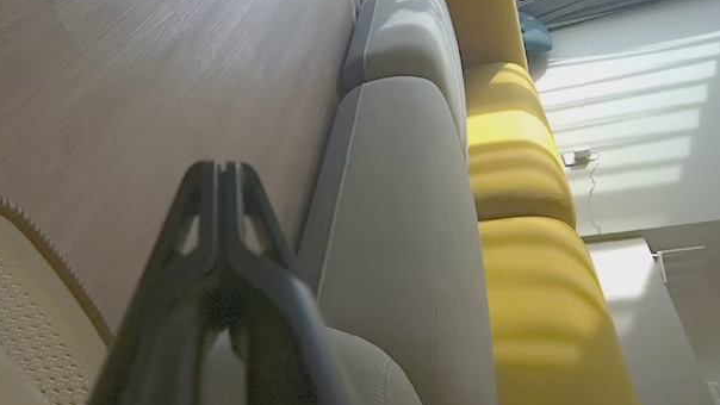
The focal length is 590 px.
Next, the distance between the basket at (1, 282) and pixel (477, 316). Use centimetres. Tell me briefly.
Roughly 108 cm.

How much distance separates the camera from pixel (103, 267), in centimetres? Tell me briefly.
Somewhere near 73 cm.

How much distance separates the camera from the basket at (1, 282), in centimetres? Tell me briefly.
45 cm from the camera.

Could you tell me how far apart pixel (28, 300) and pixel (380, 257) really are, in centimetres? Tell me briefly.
Estimated: 80 cm.

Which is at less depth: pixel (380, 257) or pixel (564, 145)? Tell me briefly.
Pixel (380, 257) is closest.

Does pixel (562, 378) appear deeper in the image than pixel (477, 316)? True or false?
true

